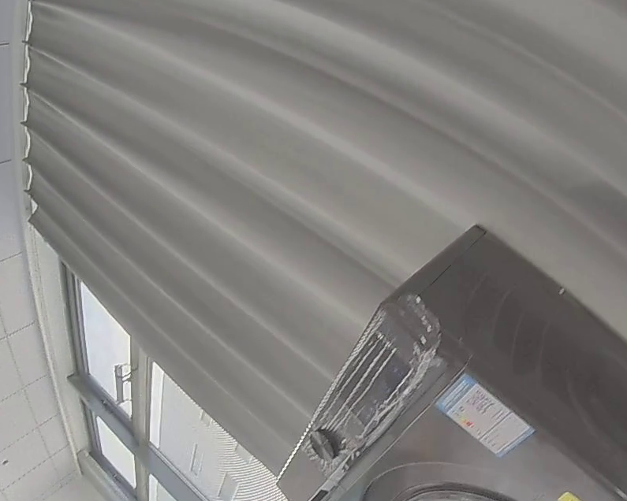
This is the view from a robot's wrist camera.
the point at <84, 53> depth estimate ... 4.6 feet
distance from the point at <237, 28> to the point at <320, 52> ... 0.9 feet
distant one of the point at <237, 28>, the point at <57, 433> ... the point at <57, 433>
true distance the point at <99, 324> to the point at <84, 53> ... 5.9 feet
